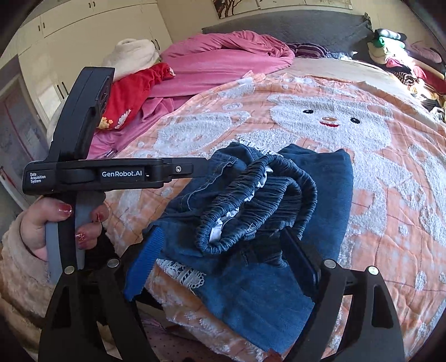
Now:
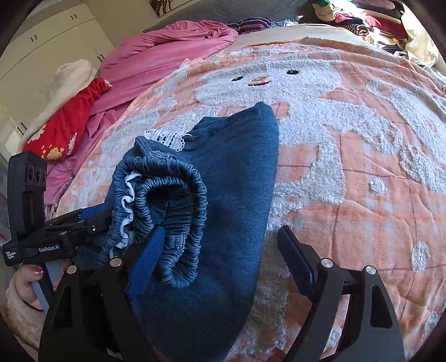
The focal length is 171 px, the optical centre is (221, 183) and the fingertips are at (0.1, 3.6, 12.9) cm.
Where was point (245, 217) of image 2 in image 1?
[333, 233]
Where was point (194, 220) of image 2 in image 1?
[295, 222]
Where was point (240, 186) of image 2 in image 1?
[329, 211]
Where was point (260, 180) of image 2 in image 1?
[343, 210]
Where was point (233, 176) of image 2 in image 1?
[323, 203]
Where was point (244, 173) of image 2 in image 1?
[332, 203]
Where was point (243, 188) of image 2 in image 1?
[331, 213]
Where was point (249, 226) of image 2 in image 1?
[334, 239]
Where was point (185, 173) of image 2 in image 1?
[308, 186]
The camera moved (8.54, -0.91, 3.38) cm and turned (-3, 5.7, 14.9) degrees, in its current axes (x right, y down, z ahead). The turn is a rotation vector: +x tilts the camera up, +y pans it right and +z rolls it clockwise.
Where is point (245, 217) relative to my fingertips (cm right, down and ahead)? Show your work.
In image 1: (333, 233)
Lens distortion: too large to triangulate
Estimated depth: about 11.3 cm
Right of the camera = (x - centre x) * depth / focal length = (245 - 221) * 11.3 / 171 = 1.6 cm
Down from the camera = (y - centre y) * depth / focal length = (217 - 183) * 11.3 / 171 = 2.2 cm
From the fingertips = (right, down, depth) - fingertips = (1.6, 2.2, 11.3) - (0.1, 3.6, 12.9) = (1.5, -1.4, -1.6) cm
Between the fingers? maybe
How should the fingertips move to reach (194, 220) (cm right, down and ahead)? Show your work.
In image 1: (295, 222)
Lens distortion: too large to triangulate
Estimated depth: about 11.1 cm
Right of the camera = (x - centre x) * depth / focal length = (194 - 221) * 11.1 / 171 = -1.8 cm
Down from the camera = (y - centre y) * depth / focal length = (220 - 183) * 11.1 / 171 = 2.4 cm
From the fingertips = (right, down, depth) - fingertips = (-1.8, 2.4, 11.1) - (0.1, 3.6, 12.9) = (-1.9, -1.2, -1.8) cm
Between the fingers? maybe
